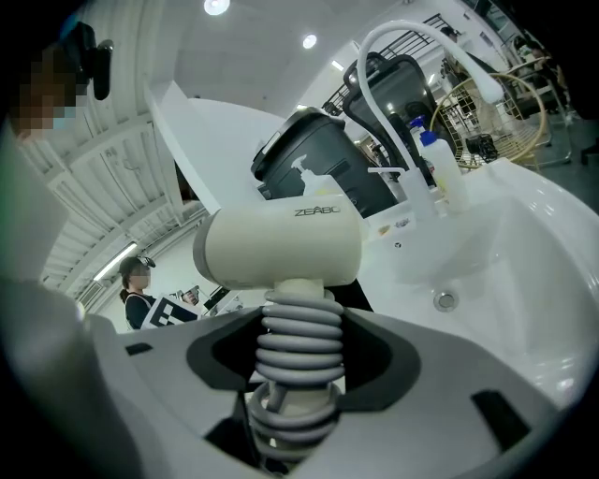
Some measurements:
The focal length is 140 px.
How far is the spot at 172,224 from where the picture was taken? 274.7 cm
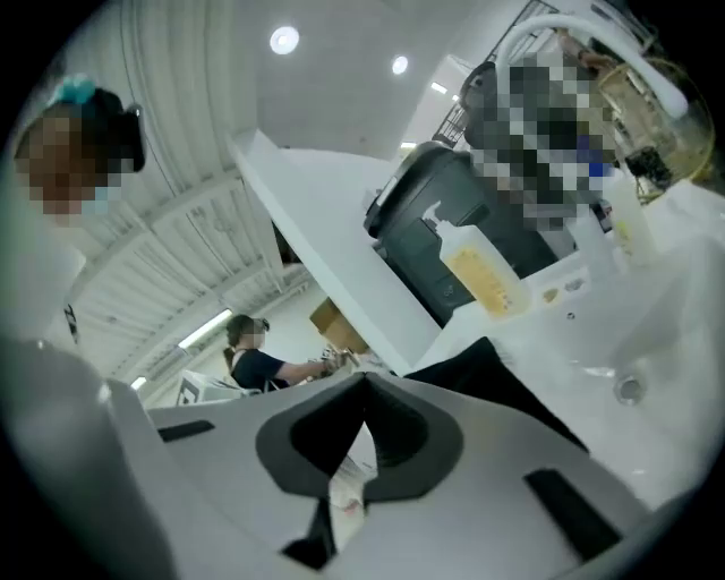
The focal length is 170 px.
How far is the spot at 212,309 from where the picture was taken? 238.9 cm
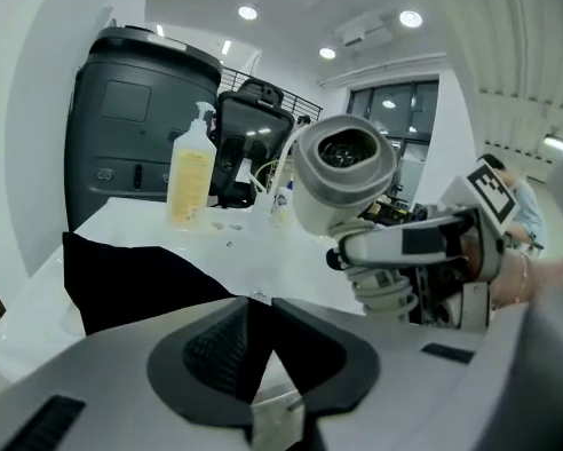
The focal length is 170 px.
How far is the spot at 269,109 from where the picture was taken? 90.9 cm
